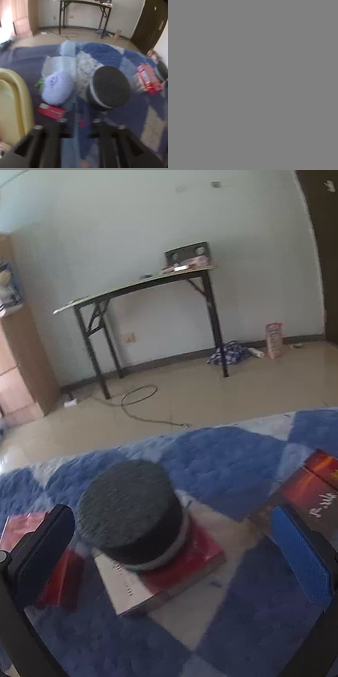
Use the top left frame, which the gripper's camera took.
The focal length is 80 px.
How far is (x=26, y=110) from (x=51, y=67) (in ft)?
0.330

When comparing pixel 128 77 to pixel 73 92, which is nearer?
pixel 73 92

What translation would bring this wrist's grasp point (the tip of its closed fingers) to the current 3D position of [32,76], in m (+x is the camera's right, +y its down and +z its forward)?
(-0.096, -0.052, 0.006)

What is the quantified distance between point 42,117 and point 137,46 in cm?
217.2

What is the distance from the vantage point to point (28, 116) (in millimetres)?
79

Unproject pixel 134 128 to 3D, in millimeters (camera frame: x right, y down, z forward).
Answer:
(103, 87, 117)

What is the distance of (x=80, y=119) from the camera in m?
0.114

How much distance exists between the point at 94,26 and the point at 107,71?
178.9 centimetres

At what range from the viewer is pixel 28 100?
91mm

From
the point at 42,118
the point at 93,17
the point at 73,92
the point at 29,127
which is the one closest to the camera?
the point at 29,127

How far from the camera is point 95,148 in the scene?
3.71 inches

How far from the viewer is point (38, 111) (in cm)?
10.5

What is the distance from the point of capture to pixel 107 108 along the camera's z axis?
0.101m

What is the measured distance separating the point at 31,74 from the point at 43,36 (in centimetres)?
136.1

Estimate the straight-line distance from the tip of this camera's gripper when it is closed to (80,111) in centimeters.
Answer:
1.2

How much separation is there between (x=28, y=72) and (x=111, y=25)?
6.358 feet

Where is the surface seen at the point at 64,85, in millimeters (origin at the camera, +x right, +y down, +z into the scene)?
(-28, 2, 108)

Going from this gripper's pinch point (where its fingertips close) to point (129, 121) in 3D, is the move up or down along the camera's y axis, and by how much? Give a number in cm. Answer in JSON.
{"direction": "down", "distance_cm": 3.5}

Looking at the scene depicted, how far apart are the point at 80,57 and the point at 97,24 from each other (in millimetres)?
1729

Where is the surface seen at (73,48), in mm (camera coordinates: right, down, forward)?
(-26, -88, 180)

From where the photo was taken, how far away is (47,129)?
0.064 m

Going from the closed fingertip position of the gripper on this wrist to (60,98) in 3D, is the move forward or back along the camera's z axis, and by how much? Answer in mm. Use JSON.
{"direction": "back", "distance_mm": 25}

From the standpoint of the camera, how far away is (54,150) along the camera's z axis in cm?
3.9

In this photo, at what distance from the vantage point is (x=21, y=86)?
0.312 feet

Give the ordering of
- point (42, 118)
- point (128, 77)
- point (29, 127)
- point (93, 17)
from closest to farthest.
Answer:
point (29, 127) → point (42, 118) → point (128, 77) → point (93, 17)

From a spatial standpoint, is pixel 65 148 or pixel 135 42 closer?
pixel 65 148
